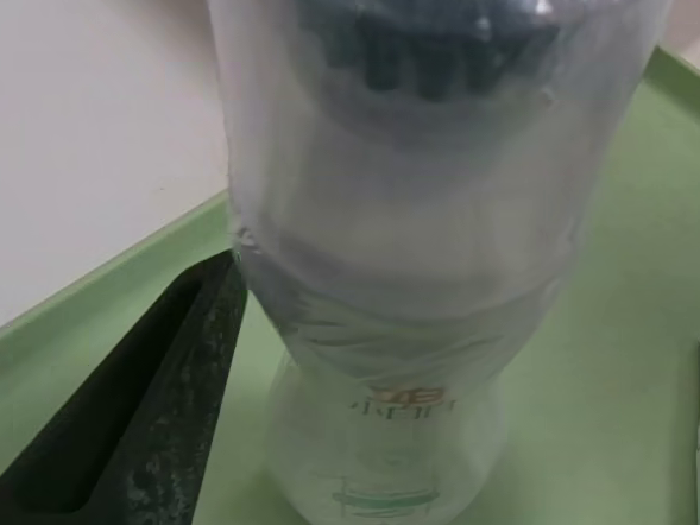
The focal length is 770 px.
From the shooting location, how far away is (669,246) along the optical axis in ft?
0.729

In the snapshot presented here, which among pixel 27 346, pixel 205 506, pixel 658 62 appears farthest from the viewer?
pixel 658 62

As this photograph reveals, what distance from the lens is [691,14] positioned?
0.944 ft

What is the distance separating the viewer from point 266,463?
0.185 m

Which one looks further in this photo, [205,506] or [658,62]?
[658,62]

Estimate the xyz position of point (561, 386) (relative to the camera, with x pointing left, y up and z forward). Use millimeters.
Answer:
(-56, -33, 196)

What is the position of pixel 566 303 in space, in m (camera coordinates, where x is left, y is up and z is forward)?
(-0.062, -0.012, 0.211)

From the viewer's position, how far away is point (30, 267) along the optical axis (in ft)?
0.723

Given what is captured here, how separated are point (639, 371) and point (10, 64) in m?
0.217

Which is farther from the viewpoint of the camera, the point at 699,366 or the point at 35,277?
the point at 35,277

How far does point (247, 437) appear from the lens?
19.0 cm

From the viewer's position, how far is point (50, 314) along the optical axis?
0.668 feet

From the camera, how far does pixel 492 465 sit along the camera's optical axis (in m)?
0.179

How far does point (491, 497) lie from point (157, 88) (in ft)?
0.548

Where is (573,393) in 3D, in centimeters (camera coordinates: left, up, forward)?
(-5.9, -3.5, 19.5)

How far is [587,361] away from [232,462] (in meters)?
0.095

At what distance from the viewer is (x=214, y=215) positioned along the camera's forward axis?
0.224 m

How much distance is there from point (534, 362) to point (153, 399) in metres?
0.131

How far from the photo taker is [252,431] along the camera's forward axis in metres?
0.191

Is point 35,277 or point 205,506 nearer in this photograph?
point 205,506

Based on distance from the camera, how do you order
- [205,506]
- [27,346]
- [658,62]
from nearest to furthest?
[205,506], [27,346], [658,62]

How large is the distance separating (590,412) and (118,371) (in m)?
0.134
